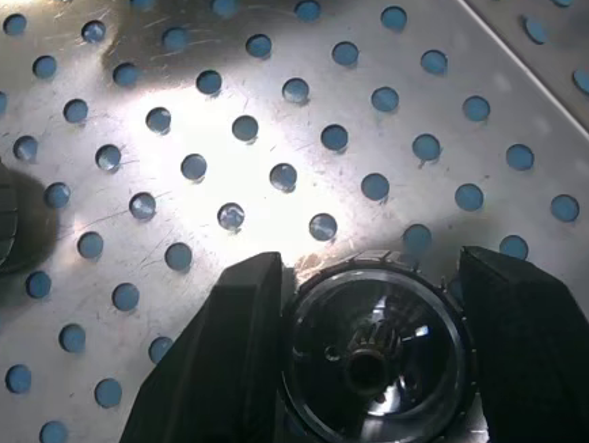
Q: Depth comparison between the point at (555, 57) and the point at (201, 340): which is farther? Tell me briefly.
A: The point at (555, 57) is more distant.
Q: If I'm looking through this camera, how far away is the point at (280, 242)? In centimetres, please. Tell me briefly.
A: Around 11.5 cm.
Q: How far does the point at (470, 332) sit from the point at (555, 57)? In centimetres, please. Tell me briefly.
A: Straight line: 6.6 cm.
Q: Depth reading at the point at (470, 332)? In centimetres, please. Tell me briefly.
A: Estimated at 9.9 cm.
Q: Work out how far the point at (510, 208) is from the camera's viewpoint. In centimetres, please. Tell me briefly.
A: Roughly 11.2 cm.
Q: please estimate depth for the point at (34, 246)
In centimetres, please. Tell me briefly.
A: Looks like 12.1 cm.
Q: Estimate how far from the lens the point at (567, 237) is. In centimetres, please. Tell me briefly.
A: About 10.9 cm.
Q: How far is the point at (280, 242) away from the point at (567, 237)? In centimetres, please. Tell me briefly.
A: Approximately 6.1 cm.
